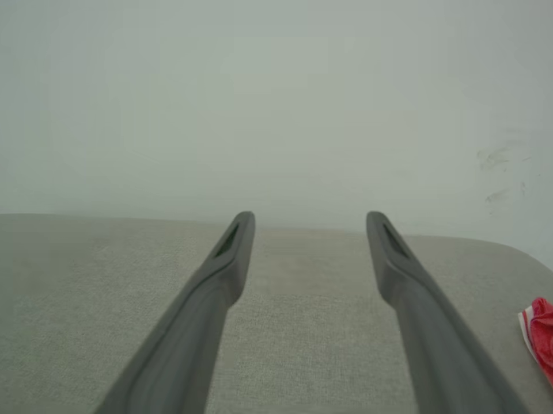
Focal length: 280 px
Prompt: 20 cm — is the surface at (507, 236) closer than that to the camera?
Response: no

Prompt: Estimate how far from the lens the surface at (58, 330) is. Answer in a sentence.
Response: The z-distance from the camera to the surface at (58, 330) is 29.5 cm.

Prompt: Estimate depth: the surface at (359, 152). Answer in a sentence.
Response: The depth of the surface at (359, 152) is 59.2 cm.

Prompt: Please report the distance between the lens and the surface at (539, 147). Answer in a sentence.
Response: The camera's distance to the surface at (539, 147) comes out to 51.5 cm.

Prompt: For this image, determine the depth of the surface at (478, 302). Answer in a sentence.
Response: The camera is separated from the surface at (478, 302) by 30.8 cm.

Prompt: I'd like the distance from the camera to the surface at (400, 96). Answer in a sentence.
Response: The camera is separated from the surface at (400, 96) by 53.8 cm.

